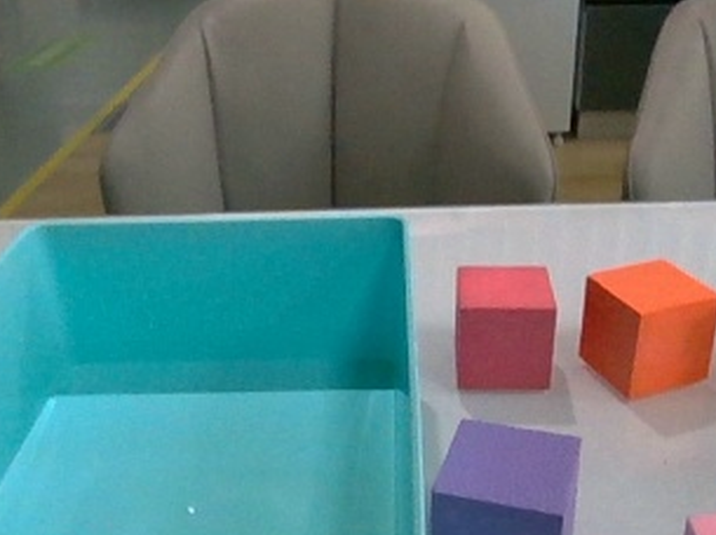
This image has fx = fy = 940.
How far back from the lens is the spot at column 254, row 482?
Answer: 20.5 inches.
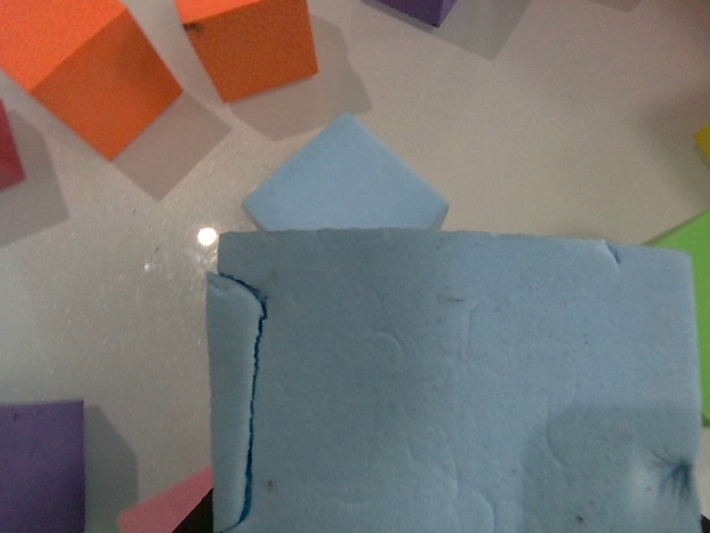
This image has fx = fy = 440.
How far back from the lens is the spot at column 503, row 168?
Answer: 9.7 inches.
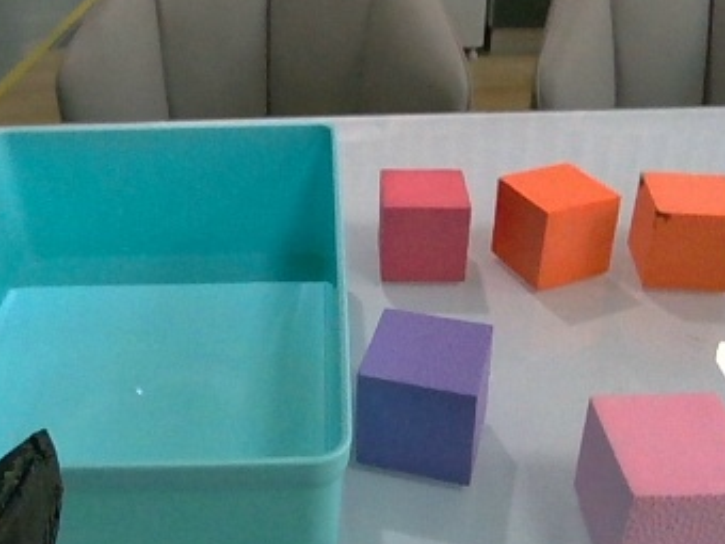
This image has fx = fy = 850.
How far back from the lens is the spot at column 192, row 276?
Answer: 23.9 inches.
